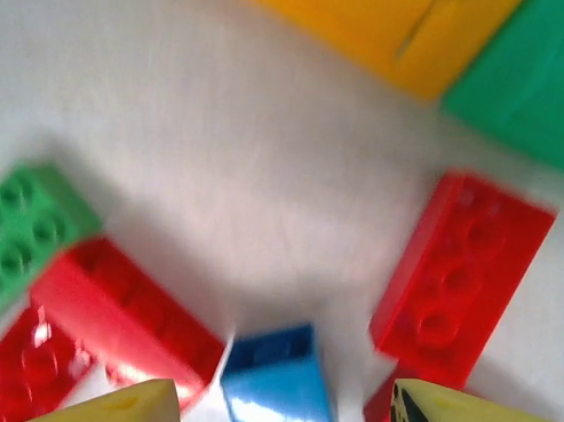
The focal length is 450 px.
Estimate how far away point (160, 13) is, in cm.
15.4
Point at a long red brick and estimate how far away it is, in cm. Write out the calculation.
Position in the image: (128, 315)
Endpoints: (55, 258), (202, 389)
Size in the image = √((202 - 55)² + (389 - 258)²) = 197 px
True size ≈ 6.2 cm
Distance from the camera = focal length · true size / size in the image = 450 · 6.2 / 197 = 14.2 cm
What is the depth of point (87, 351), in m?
0.143
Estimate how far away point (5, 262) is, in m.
0.151
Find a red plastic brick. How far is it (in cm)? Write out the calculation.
Position in the image: (461, 281)
Endpoints: (404, 254), (506, 306)
Size in the image = √((506 - 404)² + (306 - 254)²) = 114 px
True size ≈ 3.5 cm
Distance from the camera = focal length · true size / size in the image = 450 · 3.5 / 114 = 13.8 cm
